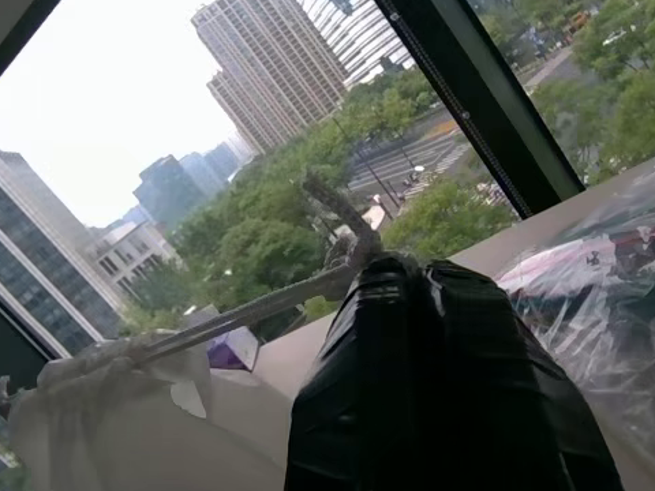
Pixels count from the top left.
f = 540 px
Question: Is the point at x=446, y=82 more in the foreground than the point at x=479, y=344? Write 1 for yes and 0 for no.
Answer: 0

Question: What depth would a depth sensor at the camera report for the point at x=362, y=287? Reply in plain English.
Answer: Somewhere near 8.3 centimeters.

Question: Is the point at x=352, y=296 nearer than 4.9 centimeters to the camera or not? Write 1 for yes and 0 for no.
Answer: 0

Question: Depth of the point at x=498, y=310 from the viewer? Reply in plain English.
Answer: 7.3 centimeters, roughly.

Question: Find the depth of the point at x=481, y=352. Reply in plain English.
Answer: Close to 6.6 centimeters.

